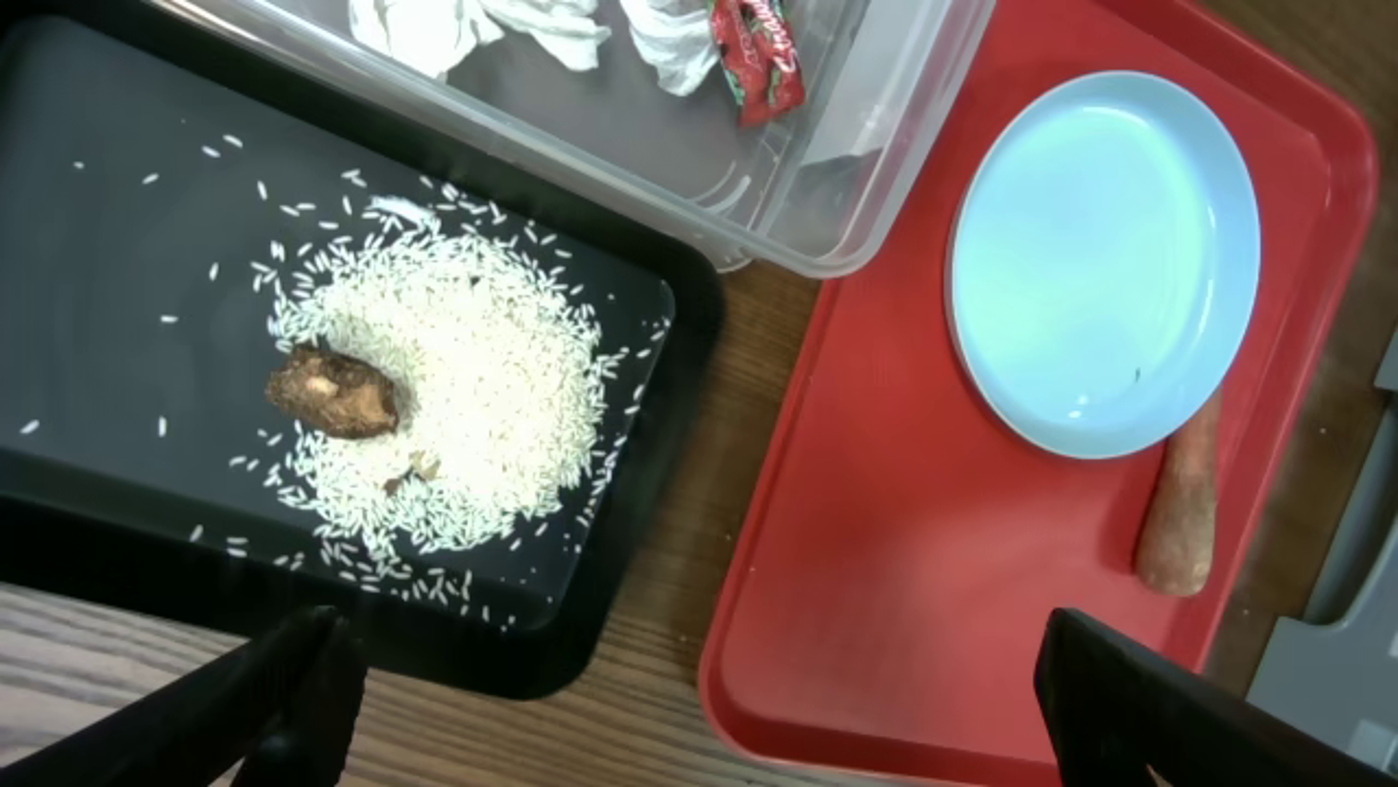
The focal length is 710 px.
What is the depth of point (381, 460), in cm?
28.0
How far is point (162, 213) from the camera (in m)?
0.250
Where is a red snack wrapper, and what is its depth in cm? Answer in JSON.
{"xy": [745, 42], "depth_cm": 25.9}
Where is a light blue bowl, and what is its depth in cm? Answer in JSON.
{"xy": [1108, 237], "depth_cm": 35.7}
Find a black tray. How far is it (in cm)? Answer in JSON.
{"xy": [114, 241], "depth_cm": 24.8}
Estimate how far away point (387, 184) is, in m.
0.268
